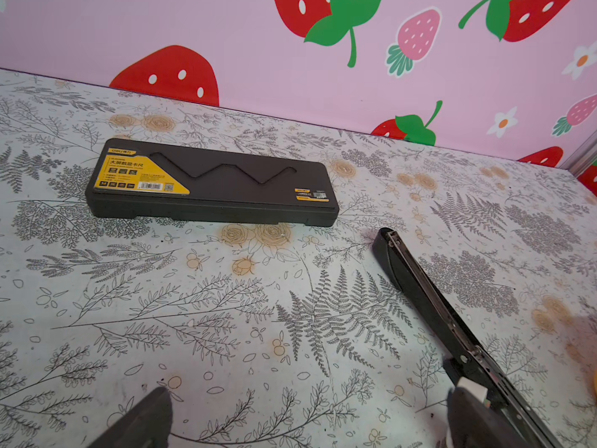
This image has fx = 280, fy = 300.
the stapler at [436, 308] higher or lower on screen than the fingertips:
higher
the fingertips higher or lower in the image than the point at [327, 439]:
higher
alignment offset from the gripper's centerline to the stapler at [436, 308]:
right: 12 cm, down: 9 cm
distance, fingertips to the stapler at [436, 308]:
21 cm
